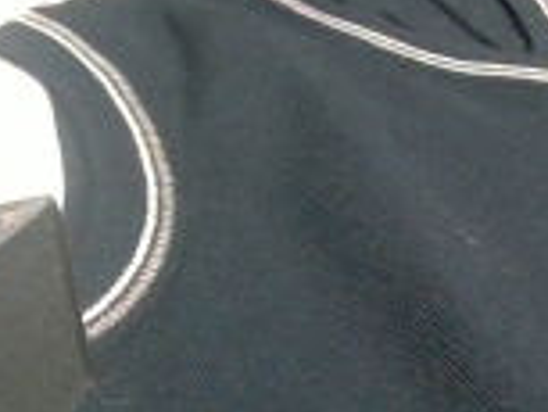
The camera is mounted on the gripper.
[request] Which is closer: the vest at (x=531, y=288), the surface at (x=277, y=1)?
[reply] vest at (x=531, y=288)
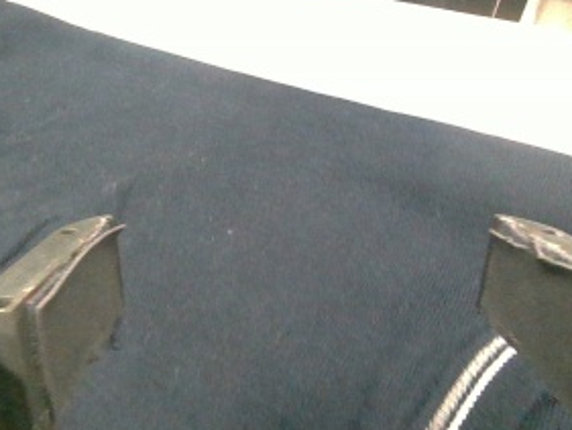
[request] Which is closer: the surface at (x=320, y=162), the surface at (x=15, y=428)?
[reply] surface at (x=15, y=428)
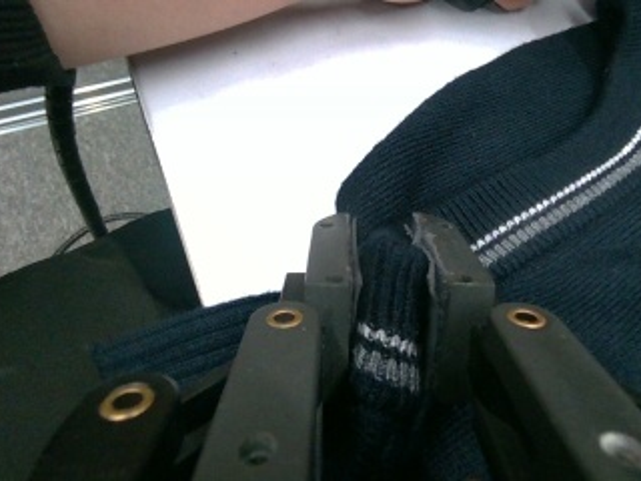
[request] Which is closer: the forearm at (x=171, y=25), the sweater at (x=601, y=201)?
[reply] sweater
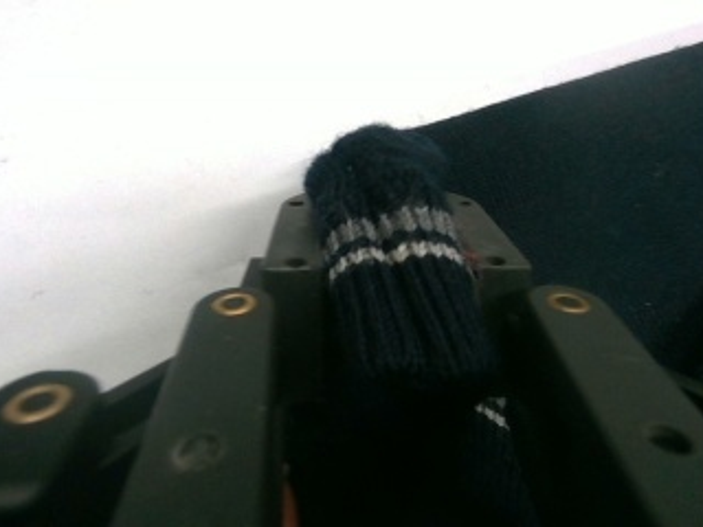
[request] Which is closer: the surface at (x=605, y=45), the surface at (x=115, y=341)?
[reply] surface at (x=115, y=341)
